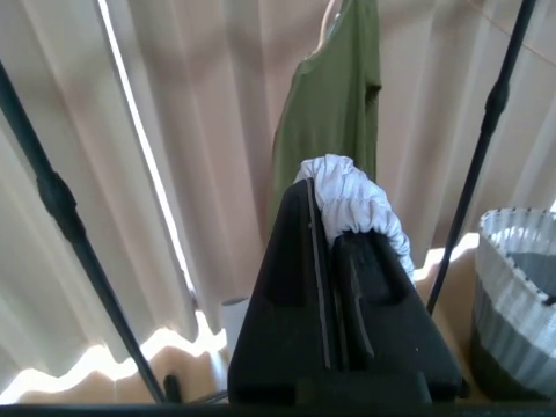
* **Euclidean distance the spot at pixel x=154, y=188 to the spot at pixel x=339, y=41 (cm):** 46.3
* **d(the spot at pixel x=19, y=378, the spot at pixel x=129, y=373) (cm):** 25.4
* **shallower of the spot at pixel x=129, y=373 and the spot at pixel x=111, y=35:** spot at pixel x=111, y=35
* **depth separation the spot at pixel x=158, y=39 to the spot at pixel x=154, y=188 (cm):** 15.7
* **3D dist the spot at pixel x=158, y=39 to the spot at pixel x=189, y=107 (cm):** 11.6
